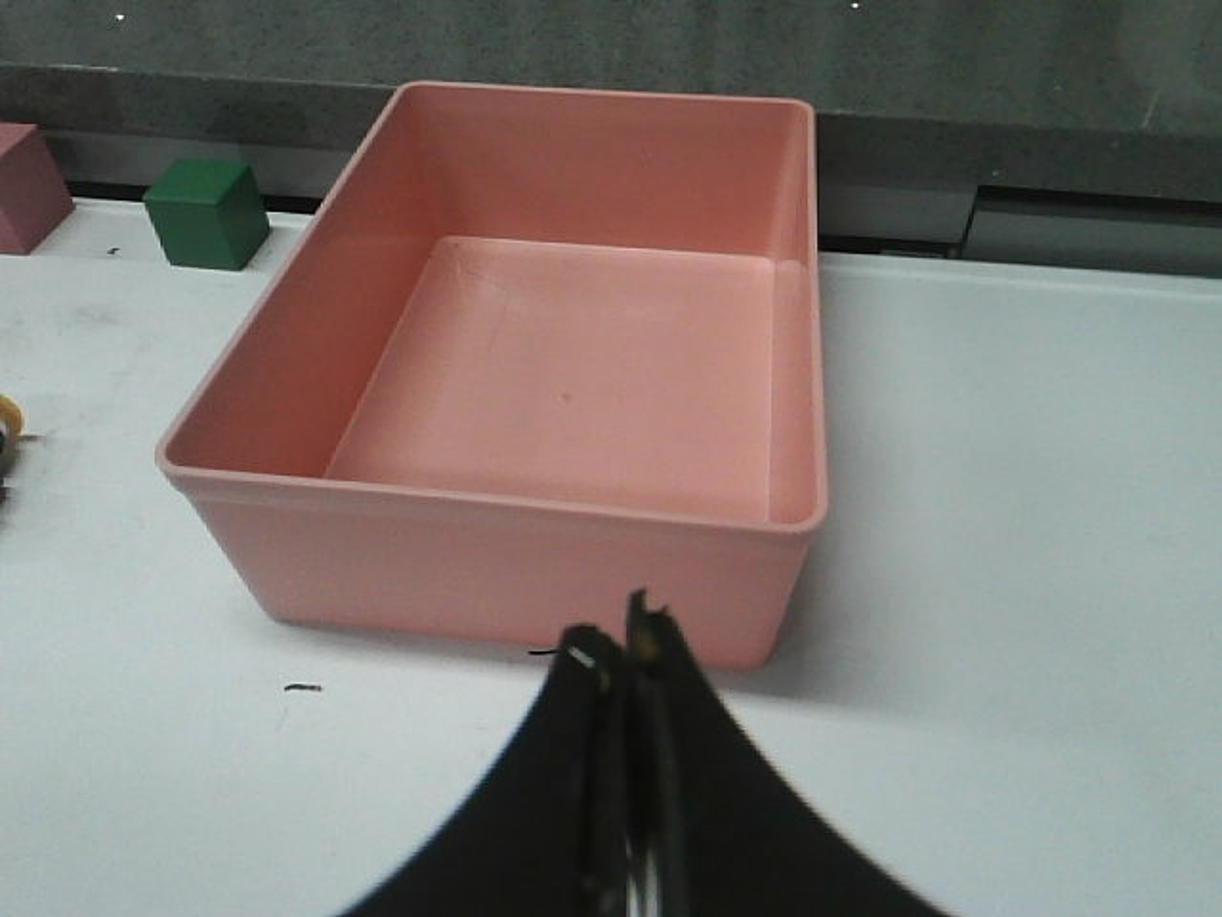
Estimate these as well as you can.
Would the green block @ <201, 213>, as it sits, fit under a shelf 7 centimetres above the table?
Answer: yes
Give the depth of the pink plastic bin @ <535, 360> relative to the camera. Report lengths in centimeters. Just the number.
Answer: 52.6
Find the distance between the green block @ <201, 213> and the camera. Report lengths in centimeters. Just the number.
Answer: 56.6
